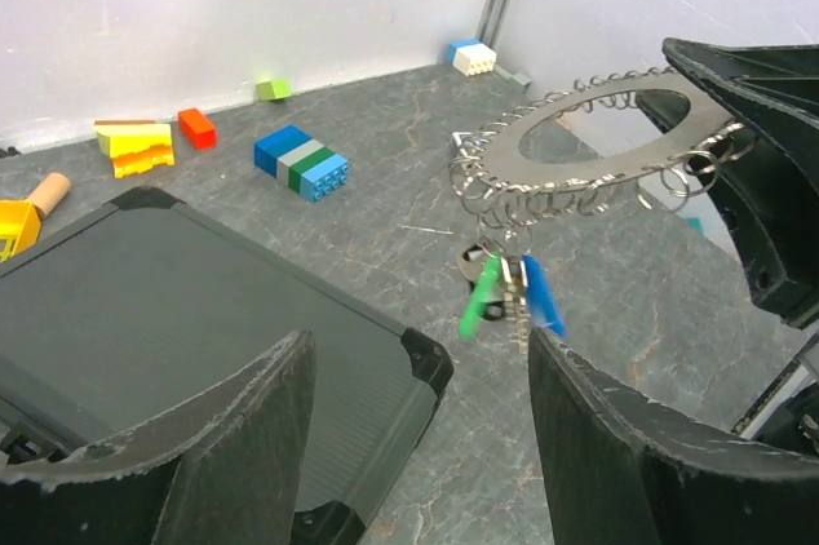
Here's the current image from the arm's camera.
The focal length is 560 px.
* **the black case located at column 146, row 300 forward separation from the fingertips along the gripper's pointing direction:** 0.169 m
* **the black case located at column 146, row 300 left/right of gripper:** left
